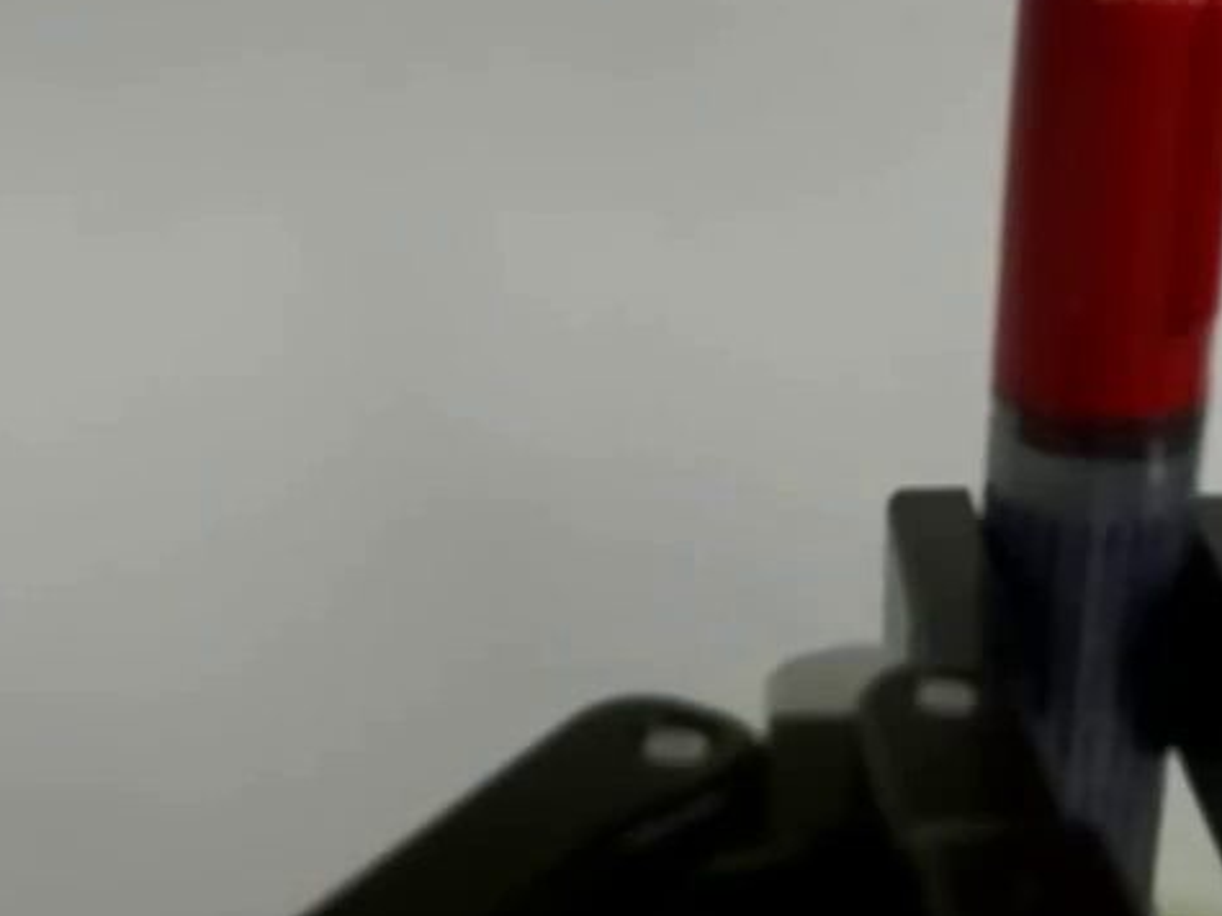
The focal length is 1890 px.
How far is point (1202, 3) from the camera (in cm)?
14.0
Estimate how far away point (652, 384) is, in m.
0.341
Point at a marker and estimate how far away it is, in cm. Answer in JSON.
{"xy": [1130, 57], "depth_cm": 14.0}
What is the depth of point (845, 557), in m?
0.350
